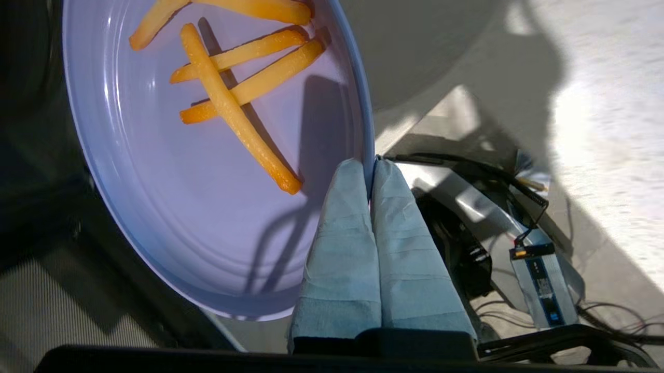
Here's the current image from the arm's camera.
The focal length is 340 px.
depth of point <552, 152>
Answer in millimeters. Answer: around 218 millimeters
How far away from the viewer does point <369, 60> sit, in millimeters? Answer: around 236 millimeters
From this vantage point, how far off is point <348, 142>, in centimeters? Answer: around 14.1 centimeters
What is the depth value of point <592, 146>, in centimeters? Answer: around 20.9 centimeters
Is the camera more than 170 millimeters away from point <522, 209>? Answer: yes
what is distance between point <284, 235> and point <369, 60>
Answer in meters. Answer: around 0.142 meters
